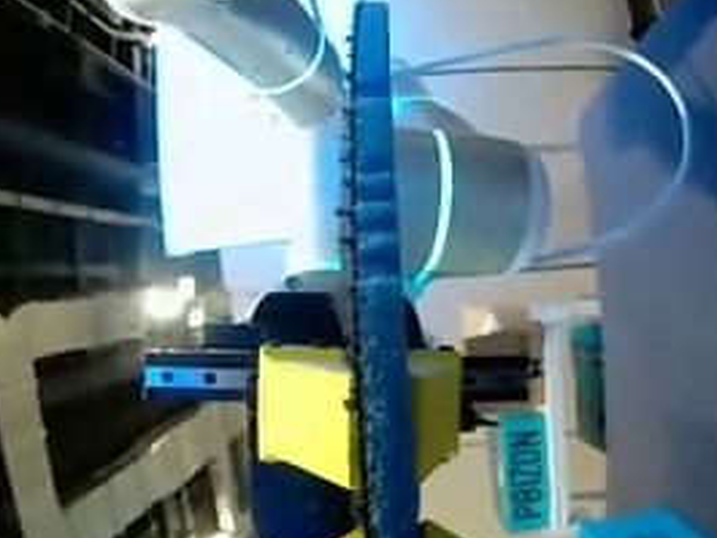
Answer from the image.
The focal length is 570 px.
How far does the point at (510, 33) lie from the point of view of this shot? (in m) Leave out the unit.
2.13
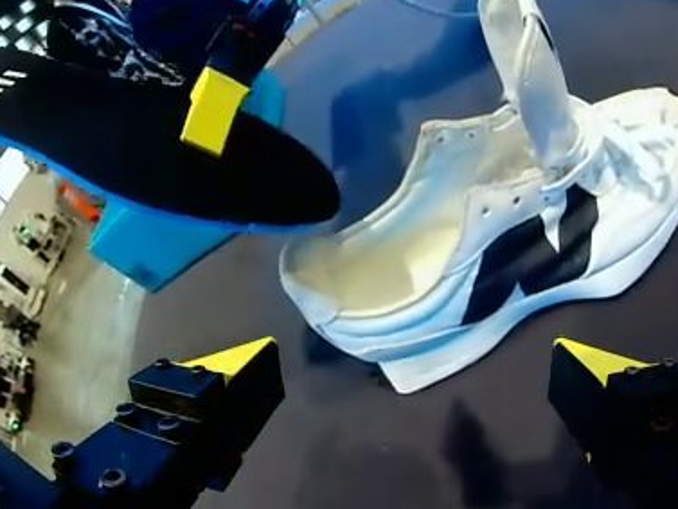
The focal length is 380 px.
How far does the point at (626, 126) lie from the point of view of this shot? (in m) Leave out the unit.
0.15
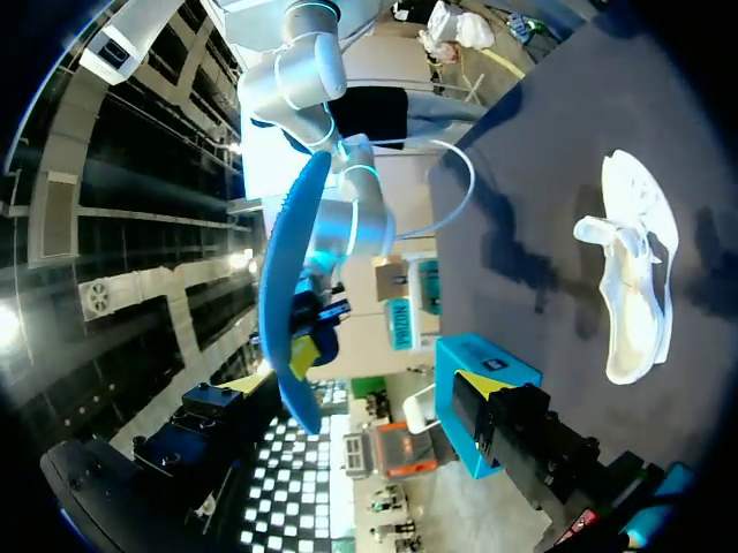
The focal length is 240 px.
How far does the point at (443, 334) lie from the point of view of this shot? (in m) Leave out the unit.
1.05
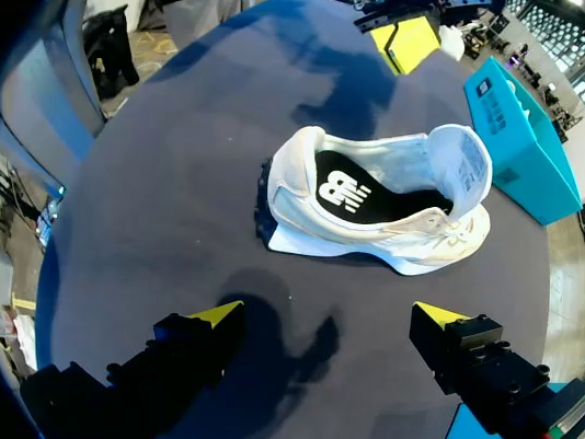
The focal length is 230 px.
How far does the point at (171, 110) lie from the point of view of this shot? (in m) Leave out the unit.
0.28
